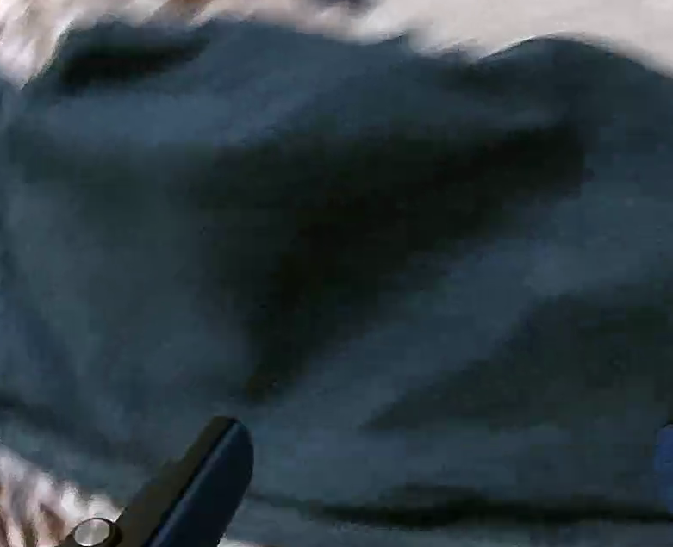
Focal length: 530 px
[request] Point to the pants, then give the depth in cm. If something is missing from the image, reply "N/A".
[reply] (x=447, y=289), 16.5 cm
